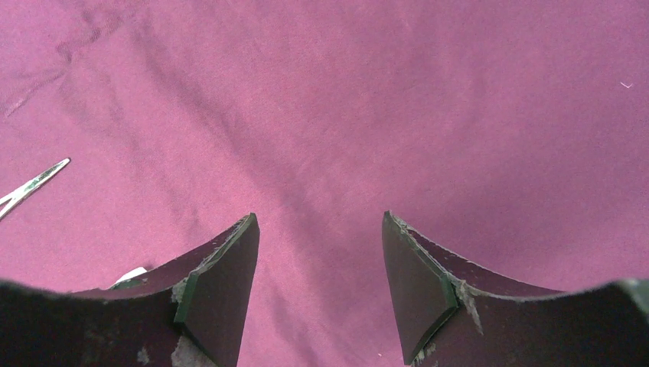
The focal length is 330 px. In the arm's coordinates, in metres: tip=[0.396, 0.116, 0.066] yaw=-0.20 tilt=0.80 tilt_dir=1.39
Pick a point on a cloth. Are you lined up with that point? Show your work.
Cloth: at (316, 114)
Spot straight below the gripper: (322, 204)
Offset right in the image ≈ -0.004 m
Offset up in the image ≈ 0.054 m
Image right, in the arm's axes = (cos(yaw), sin(yaw)) = (cos(-0.20), sin(-0.20)) = (0.980, -0.199)
Image up, in the arm's axes = (-sin(yaw), cos(yaw)) = (0.199, 0.980)
Move = offset right · image right + offset up · image up = -0.004 · (0.980, -0.199) + 0.054 · (0.199, 0.980) = (0.007, 0.054) m
Target = tip + move = (0.396, 0.116) + (0.007, 0.054) = (0.403, 0.170) m
Length of the move = √(0.007² + 0.054²) = 0.054 m
Lined up (within 0.02 m)? 0.054 ≥ 0.02, so no
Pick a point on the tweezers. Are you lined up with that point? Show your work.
Tweezers: at (25, 190)
Spot straight below the gripper: (322, 204)
Offset right in the image ≈ -0.192 m
Offset up in the image ≈ 0.008 m
Image right, in the arm's axes = (cos(yaw), sin(yaw)) = (cos(-0.20), sin(-0.20)) = (0.980, -0.199)
Image up, in the arm's axes = (-sin(yaw), cos(yaw)) = (0.199, 0.980)
Move = offset right · image right + offset up · image up = -0.192 · (0.980, -0.199) + 0.008 · (0.199, 0.980) = (-0.187, 0.046) m
Target = tip + move = (0.396, 0.116) + (-0.187, 0.046) = (0.209, 0.162) m
Length of the move = √((-0.187)² + 0.046²) = 0.193 m
Lined up (within 0.02 m)? 0.193 ≥ 0.02, so no
